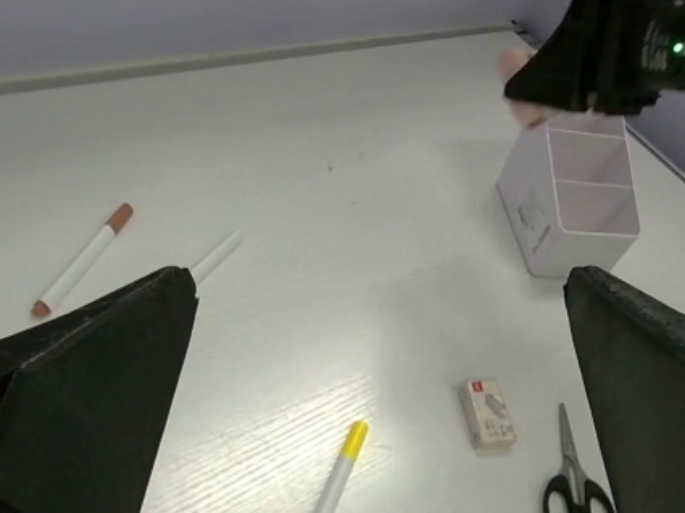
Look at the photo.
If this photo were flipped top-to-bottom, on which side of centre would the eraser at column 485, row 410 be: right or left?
right
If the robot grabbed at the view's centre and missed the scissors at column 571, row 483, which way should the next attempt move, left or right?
right
